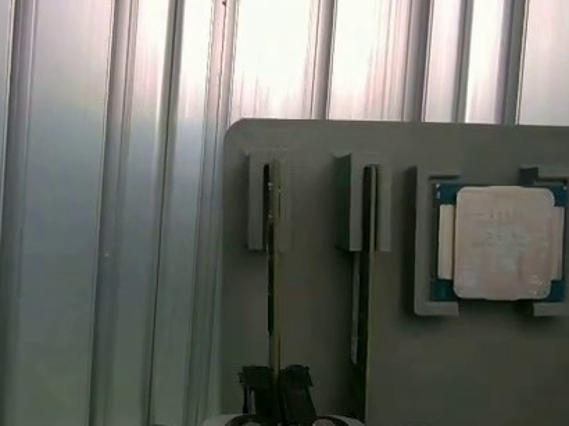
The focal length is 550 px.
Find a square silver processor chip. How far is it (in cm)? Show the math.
Position in the image: (508, 228)
Opposite edges: (507, 186), (507, 300)
Span in pixels = 300 − 186 = 114 px
True span ≈ 4.3 cm
Distance = focal length × true span ÷ span in pixels = 550 × 4.3 ÷ 114 = 20.7 cm
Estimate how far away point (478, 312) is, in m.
0.220
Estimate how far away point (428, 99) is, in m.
0.224
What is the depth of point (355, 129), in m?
0.218
